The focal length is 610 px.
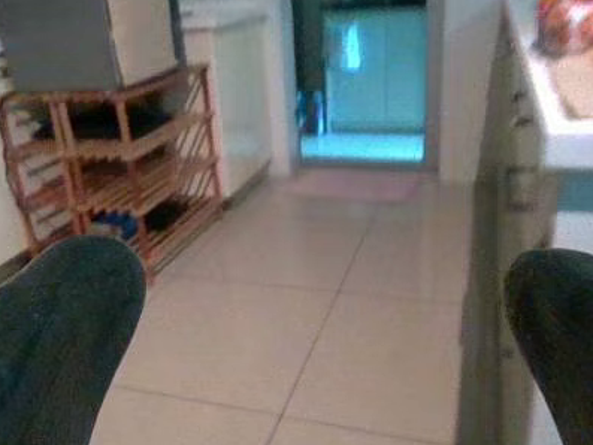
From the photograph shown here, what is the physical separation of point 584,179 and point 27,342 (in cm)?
53.9

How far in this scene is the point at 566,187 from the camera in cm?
53.4

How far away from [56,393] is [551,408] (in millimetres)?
72

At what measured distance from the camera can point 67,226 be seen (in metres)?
1.923

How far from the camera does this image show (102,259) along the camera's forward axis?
9.0cm

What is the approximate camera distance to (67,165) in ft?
5.491

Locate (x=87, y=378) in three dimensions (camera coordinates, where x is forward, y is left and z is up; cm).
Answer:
(8.1, 2.8, -2.1)

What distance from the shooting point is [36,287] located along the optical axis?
7.6 cm

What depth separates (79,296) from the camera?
0.079 m

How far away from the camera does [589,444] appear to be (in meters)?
0.083

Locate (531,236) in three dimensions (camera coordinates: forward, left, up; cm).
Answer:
(65.0, -24.7, -1.5)

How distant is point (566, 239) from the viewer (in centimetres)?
55.5

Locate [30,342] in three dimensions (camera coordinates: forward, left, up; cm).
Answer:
(6.7, 2.9, -1.3)

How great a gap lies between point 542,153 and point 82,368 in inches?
19.80

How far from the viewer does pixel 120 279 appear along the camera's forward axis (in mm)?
94
